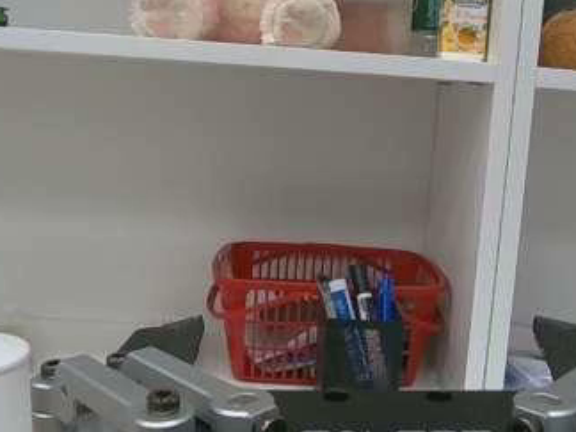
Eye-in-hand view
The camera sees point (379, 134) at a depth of 85.7 cm.
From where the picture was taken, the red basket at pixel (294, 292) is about 70.0 cm away.
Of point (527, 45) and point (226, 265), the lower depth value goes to point (527, 45).
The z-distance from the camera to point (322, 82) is 84.4 cm.
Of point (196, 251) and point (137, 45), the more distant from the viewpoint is point (196, 251).
